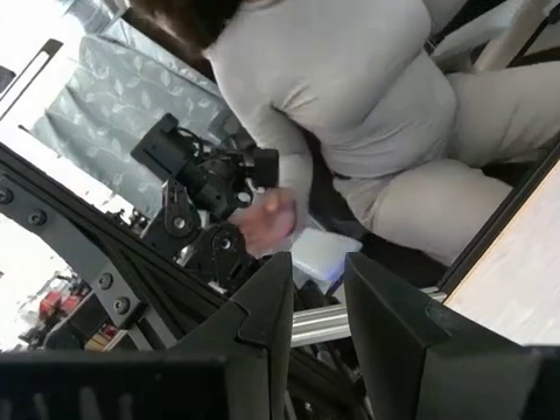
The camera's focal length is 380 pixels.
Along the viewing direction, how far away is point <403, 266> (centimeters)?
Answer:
67.4 centimeters
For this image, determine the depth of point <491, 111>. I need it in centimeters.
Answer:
54.1 centimeters
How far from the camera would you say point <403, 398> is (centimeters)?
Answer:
7.2 centimeters
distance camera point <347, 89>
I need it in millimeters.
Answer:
504 millimeters
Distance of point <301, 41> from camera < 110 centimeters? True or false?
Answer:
true
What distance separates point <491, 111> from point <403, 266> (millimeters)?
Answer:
293 millimeters
